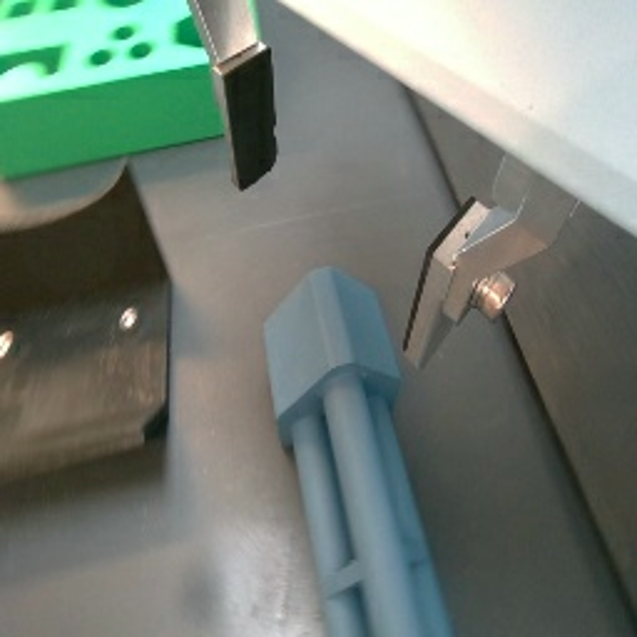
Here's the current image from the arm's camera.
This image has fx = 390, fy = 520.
Q1. What's the camera depth reading for the spot at pixel (536,566) in cm? Number only.
A1. 18.0

Q2. What's the camera depth reading for the spot at pixel (533,471) in cm? Number only.
A2. 19.9

Q3. What's the camera depth reading for the spot at pixel (568,240) in cm? Number only.
A3. 21.3

Q4. What's the camera depth reading for the spot at pixel (394,247) in cm? Number only.
A4. 27.1

Q5. What's the camera depth reading for the spot at pixel (312,235) in cm? Number only.
A5. 28.0

Q6. What's the camera depth reading for the spot at pixel (123,344) in cm? Number only.
A6. 23.6

Q7. From the spot at pixel (394,247), how far is the spot at pixel (18,329) in cm? Number only.
A7. 24.8

